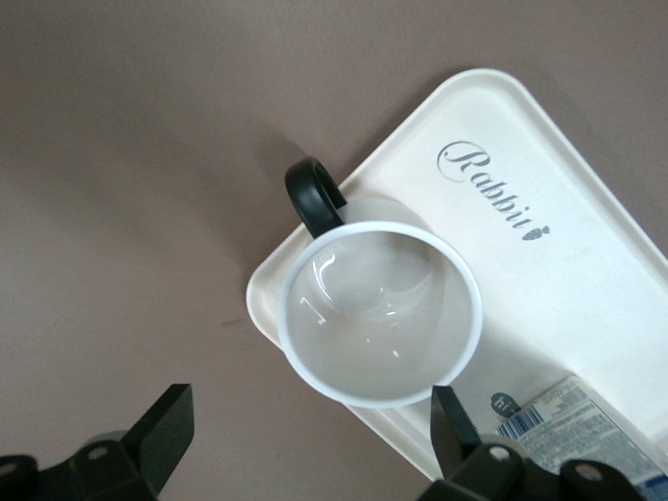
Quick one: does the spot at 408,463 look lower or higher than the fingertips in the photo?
lower
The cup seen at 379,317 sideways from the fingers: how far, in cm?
right 3.9
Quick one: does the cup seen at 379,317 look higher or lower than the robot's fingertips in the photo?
higher
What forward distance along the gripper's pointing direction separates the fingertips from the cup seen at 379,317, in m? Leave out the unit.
0.117
